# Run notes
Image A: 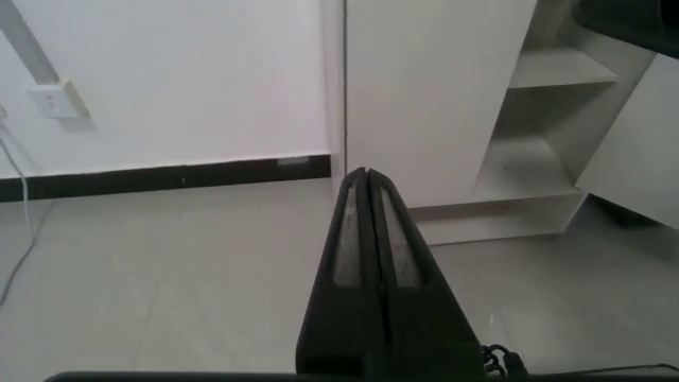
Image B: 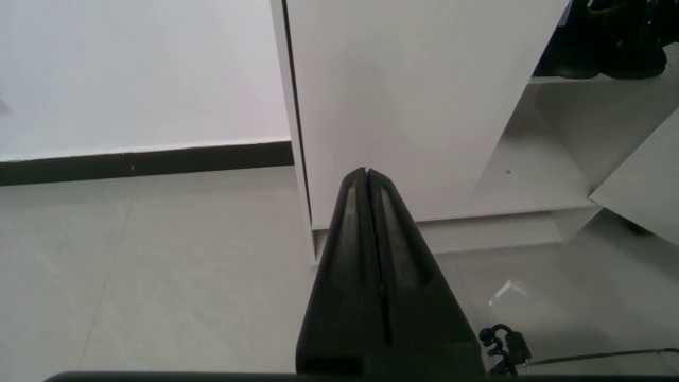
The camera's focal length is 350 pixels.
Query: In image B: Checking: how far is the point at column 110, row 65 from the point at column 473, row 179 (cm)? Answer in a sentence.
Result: I'd say 54.1 cm.
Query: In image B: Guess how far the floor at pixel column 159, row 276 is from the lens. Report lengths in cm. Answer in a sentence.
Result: The floor at pixel column 159, row 276 sits about 55.4 cm away.
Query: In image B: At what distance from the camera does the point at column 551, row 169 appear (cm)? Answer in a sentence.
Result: I'd estimate 51.8 cm.
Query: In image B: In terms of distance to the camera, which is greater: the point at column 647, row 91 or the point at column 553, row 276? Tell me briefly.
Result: The point at column 553, row 276.
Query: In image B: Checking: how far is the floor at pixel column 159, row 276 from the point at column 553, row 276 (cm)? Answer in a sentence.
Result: That's roughly 64.5 cm.
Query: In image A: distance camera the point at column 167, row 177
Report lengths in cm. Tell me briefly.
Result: Roughly 75.0 cm.
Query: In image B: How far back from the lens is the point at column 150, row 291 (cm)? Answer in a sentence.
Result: I'd estimate 54.0 cm.
